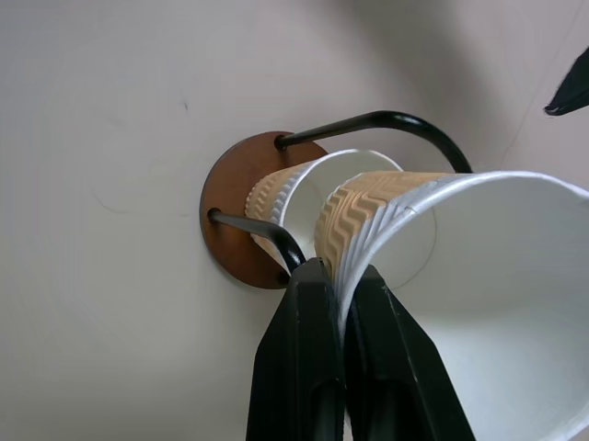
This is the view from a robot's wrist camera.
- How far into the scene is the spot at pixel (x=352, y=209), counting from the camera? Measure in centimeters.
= 9.0
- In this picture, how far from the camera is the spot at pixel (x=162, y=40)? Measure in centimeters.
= 21.0
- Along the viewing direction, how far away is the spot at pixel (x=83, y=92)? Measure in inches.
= 7.6
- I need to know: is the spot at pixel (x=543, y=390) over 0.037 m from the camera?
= yes
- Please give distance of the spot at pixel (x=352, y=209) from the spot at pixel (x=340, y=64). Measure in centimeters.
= 21.2
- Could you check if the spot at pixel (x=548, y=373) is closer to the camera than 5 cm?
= no
